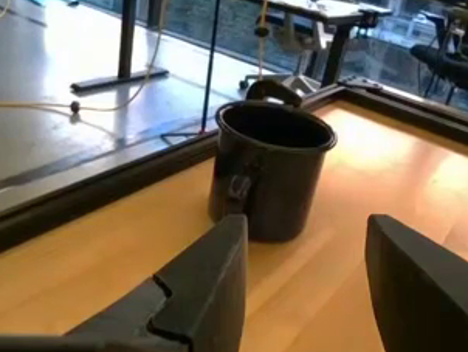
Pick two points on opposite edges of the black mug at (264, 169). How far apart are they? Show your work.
Actual size ~ 8.4 cm
Edges: (218, 153), (315, 188)
Size in pixels = sqrt((315 - 218)**2 + (188 - 153)**2) = 103 px
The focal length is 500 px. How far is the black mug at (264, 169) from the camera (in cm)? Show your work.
Distance from the camera = focal length * actual size / size in pixels = 500 * 8.4 / 103 = 40.8 cm
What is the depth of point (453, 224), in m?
0.51
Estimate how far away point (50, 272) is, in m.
0.33
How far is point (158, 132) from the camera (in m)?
2.55
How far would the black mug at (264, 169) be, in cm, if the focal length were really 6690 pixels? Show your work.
Distance from the camera = focal length * actual size / size in pixels = 6690 * 8.4 / 103 = 545.6 cm
